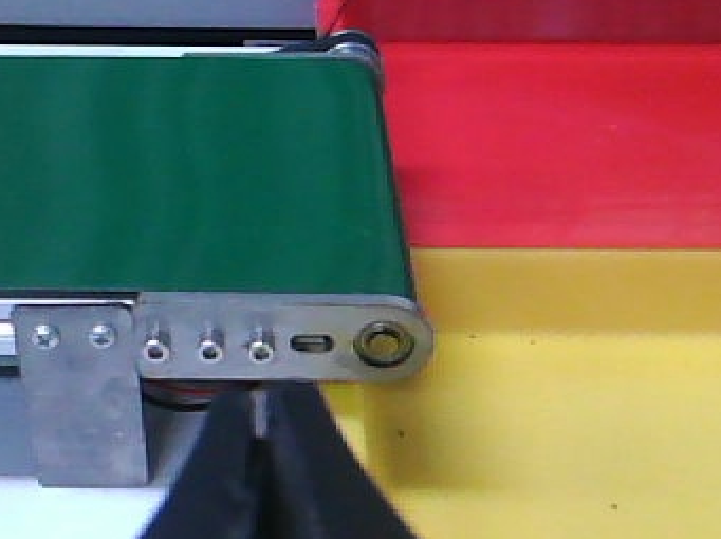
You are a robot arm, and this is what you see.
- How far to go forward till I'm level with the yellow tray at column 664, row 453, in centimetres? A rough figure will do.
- About 18 centimetres
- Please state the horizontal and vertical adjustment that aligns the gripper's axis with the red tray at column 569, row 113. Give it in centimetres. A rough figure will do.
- Right: 15 centimetres and down: 8 centimetres
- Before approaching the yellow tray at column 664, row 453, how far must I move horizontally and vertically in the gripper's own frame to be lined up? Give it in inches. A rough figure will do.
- Right: 5 inches and down: 5 inches
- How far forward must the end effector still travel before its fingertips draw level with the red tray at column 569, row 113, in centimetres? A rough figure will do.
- About 40 centimetres
